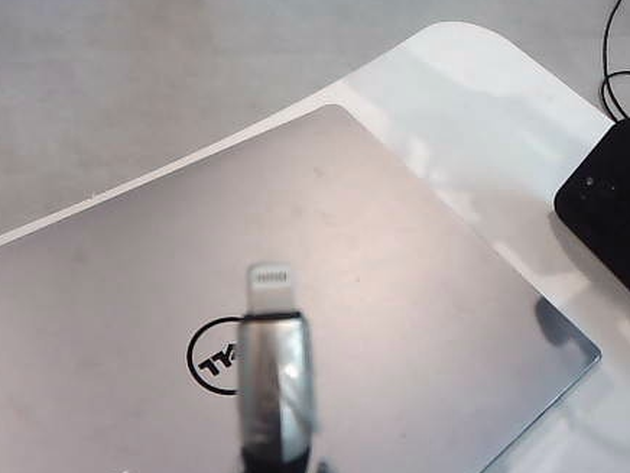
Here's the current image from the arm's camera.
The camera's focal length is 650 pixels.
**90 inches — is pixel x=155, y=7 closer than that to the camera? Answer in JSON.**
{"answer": true}

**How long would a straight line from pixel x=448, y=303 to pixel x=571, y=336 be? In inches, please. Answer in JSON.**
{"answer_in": 2.7}

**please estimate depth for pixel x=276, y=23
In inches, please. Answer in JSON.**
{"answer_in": 64.9}

